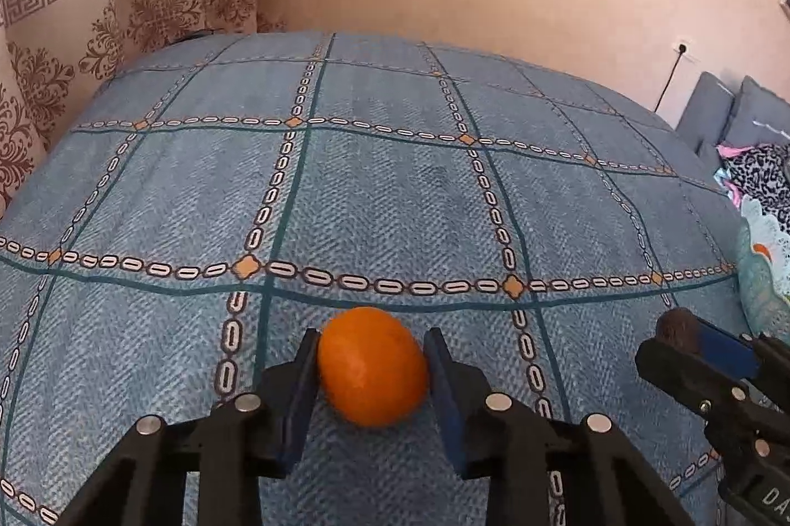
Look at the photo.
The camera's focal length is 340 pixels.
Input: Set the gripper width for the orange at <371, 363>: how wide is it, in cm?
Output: I'd say 3.3cm.
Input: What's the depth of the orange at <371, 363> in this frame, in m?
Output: It's 0.096m away.
